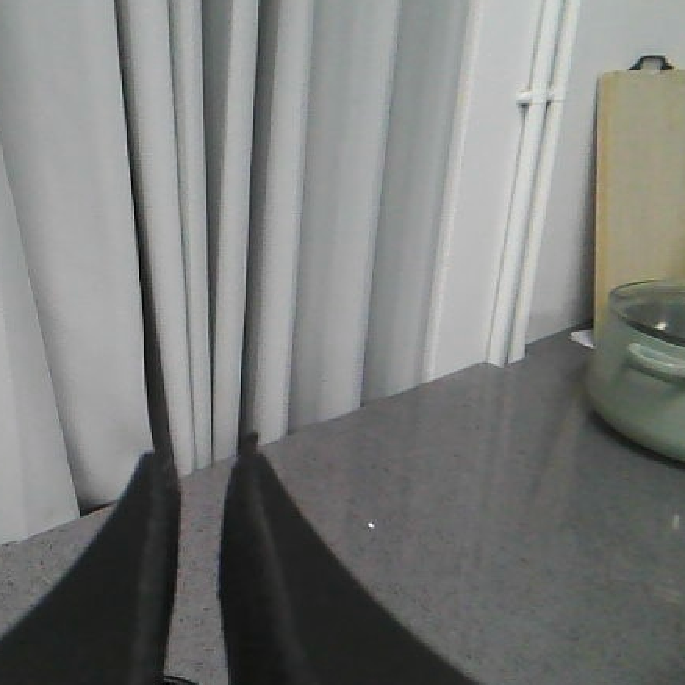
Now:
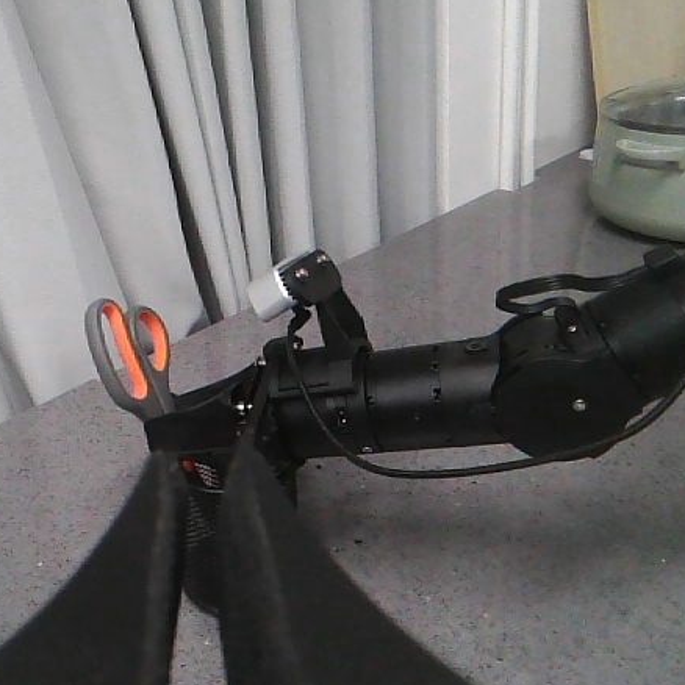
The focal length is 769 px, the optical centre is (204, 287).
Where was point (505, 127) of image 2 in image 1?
[501, 299]
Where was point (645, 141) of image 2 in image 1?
[658, 350]
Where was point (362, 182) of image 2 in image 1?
[347, 339]
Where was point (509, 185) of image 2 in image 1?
[497, 359]
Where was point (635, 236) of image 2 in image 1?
[635, 448]
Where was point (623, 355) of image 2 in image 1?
moved
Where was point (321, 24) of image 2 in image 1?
[327, 170]
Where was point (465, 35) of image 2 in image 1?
[472, 200]
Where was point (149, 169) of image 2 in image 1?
[117, 301]
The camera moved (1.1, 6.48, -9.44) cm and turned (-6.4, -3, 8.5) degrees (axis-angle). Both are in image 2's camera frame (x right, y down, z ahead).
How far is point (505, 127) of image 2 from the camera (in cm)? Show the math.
Same point in image 1: (501, 299)
Lens distortion: small
Corrected for the turn = (501, 299) rotated by (6.4, 3, -8.5) degrees = (543, 164)
Parallax in x = 543 − 505 = 38 px
Pixels from centre = 543 − 204 = 339 px
Depth = (focal length × move right − pixels from centre × move ahead) ÷ parallax = (769 × 1.1 − 339 × (-9.44)) ÷ 38 = (845.9 − (-3200.16)) ÷ 38 = 4046.06 ÷ 38 = 106.5 cm
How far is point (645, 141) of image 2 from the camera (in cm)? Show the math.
Same point in image 1: (658, 350)
Lens distortion: small
Corrected for the turn = (658, 350) rotated by (6.4, 3, -8.5) degrees = (713, 192)
Parallax in x = 713 − 645 = 68 px
Pixels from centre = 713 − 204 = 509 px
Depth = (focal length × move right − pixels from centre × move ahead) ÷ parallax = (769 × 1.1 − 509 × (-9.44)) ÷ 68 = (845.9 − (-4804.96)) ÷ 68 = 5650.86 ÷ 68 = 83.1 cm
